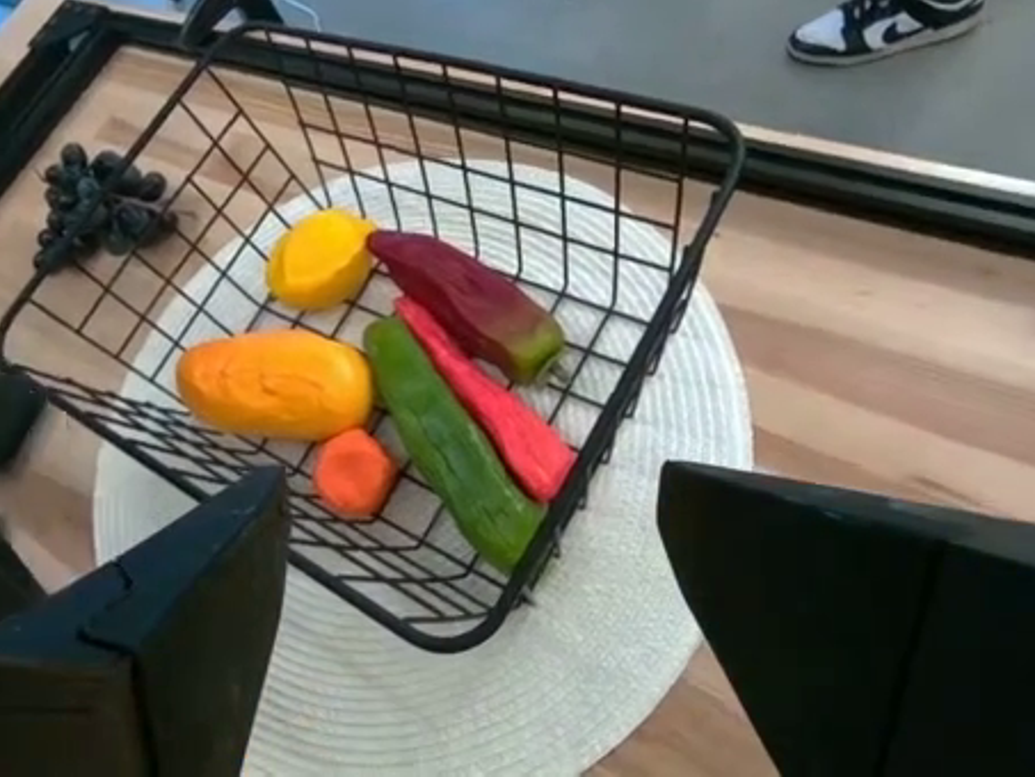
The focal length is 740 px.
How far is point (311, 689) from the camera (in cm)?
36.2
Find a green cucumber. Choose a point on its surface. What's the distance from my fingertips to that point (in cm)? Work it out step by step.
Where the fingertips would meet: at (484, 492), depth: about 10.9 cm
Green cucumber: at (444, 437), depth: about 35.3 cm
Ahead = object depth - fingertip depth = 35.3 - 10.9 = 24.4 cm
Right of the fingertips: about 0.5 cm
Down from the fingertips: about 1.5 cm
Total distance = sqrt(ahead^2 + right^2 + down^2) = sqrt(24.4^2 + 0.5^2 + 1.5^2) = 24.5 cm
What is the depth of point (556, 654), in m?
0.336
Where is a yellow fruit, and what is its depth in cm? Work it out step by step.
Location: (321, 263)
Opposite edges: (270, 260), (371, 260)
Apparent size = 371 - 270 = 101 px
Physical size: about 5.9 cm
Depth = focal length * physical size / apparent size = 740 * 5.9 / 101 = 43.2 cm
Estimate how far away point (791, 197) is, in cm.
39.8
